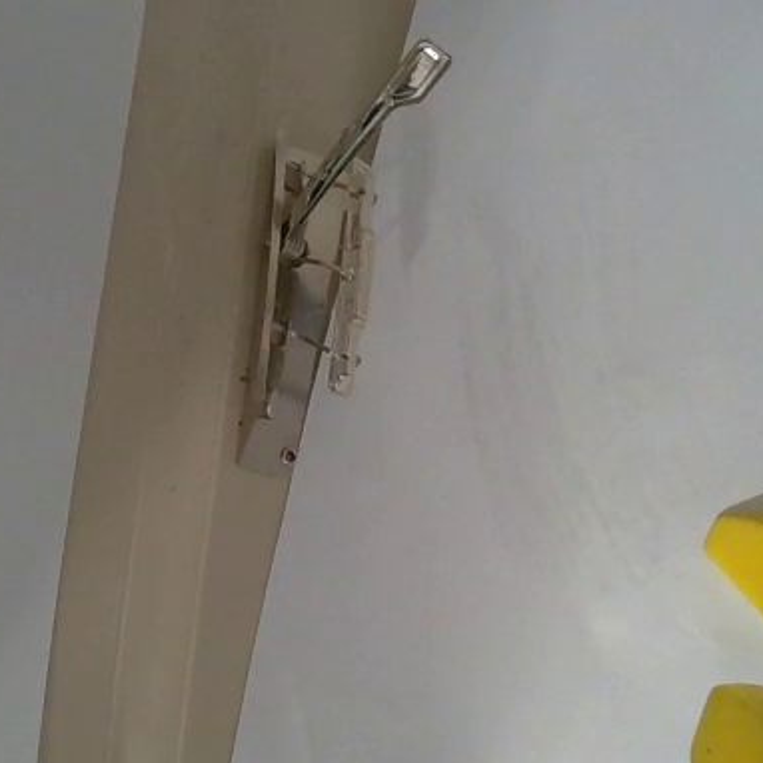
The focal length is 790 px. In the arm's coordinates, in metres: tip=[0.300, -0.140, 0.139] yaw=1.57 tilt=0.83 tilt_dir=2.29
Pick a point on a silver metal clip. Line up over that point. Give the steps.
Silver metal clip: pixel (320, 214)
Going straight down, the gripper lands at: (12, 590)
Gap right in the picture ≈ 0.089 m
Gap up in the picture ≈ 0.109 m
Picture right, in the arm's axes = (cos(yaw), sin(yaw)) = (cos(1.57), sin(1.57)) = (0.001, 1.000)
Picture up, in the arm's axes = (-sin(yaw), cos(yaw)) = (-1.000, 0.001)
Move = gap right · picture right + gap up · picture up = 0.089 · (0.001, 1.000) + 0.109 · (-1.000, 0.001) = (-0.109, 0.089) m
New position = tip + move = (0.300, -0.140) + (-0.109, 0.089) = (0.191, -0.051) m
Length of the move = √((-0.109)² + 0.089²) = 0.141 m
Lined up before the move (within 0.02 m)? 0.141 ≥ 0.02, so no
